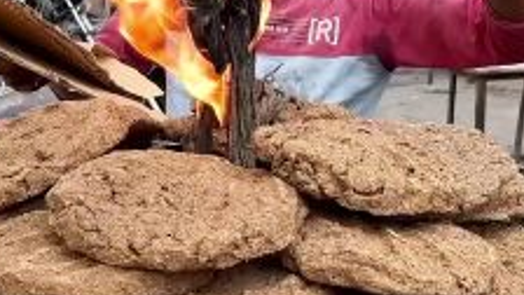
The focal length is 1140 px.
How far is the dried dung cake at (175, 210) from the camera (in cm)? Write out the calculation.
Opposite edges: (44, 197), (302, 224)
True size ≈ 36.9 cm
Apparent size = √((302 − 44)² + (224 − 197)²) = 259 px
Depth = focal length × true size / apparent size = 1140 × 36.9 / 259 = 162.4 cm
